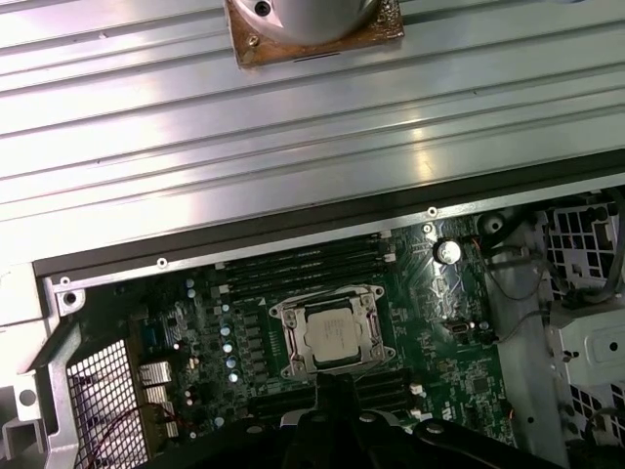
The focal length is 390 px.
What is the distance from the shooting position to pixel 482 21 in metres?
0.36

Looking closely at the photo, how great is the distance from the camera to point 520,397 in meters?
0.36

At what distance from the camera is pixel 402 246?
34.4cm

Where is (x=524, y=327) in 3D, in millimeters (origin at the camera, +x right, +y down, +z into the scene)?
(198, 83, 357)

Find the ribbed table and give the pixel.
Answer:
[292,128]

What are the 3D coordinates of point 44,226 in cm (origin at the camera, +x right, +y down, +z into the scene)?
(-25.3, -1.2, 36.0)

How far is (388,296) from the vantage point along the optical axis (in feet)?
1.13

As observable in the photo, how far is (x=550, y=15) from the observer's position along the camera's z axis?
364mm

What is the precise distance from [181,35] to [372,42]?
18.0 cm

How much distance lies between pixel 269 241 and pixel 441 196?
0.293ft

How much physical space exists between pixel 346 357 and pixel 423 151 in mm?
201

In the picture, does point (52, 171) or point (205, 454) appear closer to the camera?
point (205, 454)

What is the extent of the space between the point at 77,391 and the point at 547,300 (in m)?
0.38

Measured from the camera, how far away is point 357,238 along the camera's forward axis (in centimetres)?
34.0

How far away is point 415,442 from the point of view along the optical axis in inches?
3.73

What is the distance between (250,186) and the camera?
1.188ft

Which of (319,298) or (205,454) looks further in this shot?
(319,298)

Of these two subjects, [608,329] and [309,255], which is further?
[309,255]
